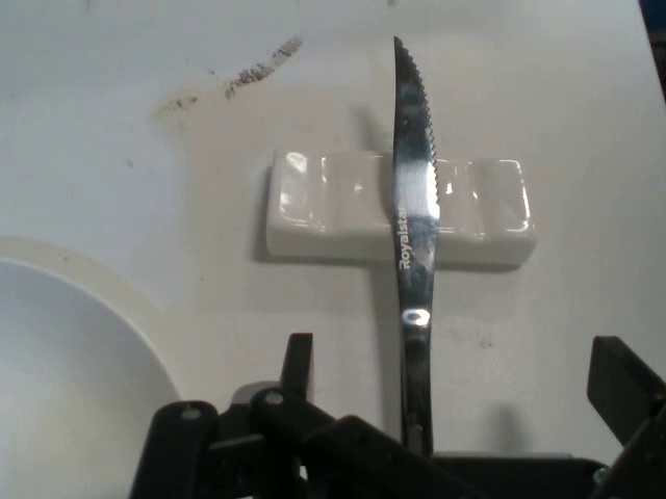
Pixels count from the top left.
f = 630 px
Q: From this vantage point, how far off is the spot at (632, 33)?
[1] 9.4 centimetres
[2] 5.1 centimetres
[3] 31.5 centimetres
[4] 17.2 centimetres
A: 3
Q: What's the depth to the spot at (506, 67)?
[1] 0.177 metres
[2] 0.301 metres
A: 2
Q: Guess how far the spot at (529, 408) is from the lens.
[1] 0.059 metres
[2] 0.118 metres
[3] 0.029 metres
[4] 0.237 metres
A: 4
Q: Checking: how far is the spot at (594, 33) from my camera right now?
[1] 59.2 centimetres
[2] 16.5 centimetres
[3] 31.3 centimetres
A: 3
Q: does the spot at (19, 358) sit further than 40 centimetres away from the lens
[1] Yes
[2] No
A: 2
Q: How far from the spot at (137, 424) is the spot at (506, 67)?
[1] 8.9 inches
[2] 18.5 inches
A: 1
